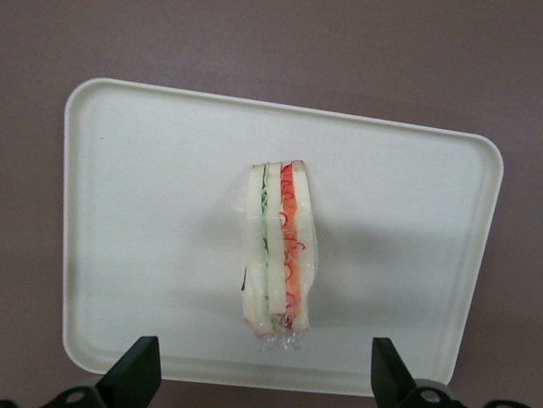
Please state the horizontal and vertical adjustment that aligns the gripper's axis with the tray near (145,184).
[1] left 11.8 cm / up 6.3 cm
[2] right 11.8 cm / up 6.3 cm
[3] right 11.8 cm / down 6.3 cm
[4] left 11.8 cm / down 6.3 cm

[1] left 11.8 cm / up 6.3 cm

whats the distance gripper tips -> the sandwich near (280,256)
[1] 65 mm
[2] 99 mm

[2] 99 mm

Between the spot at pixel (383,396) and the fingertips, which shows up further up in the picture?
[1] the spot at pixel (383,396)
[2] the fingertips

[2] the fingertips

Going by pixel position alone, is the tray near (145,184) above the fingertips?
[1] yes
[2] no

[1] yes

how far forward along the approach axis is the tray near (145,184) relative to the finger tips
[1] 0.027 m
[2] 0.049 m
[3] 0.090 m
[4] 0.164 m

[4] 0.164 m

